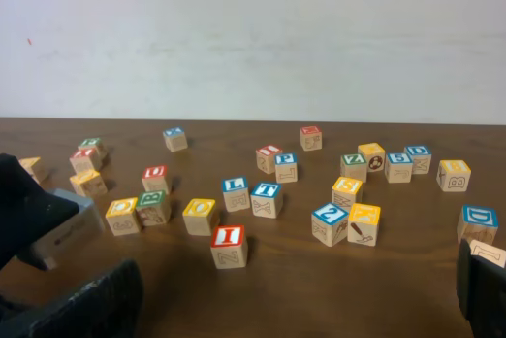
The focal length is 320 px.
Horizontally in the camera view, the space between the wooden cube at <228, 247> and the J-marked block at <478, 223> lies on which side of the wooden cube at <228, 247>, right or left?
=> right
Which border of the image, right or left, is nearer to the J-marked block at <478, 223>?
=> right
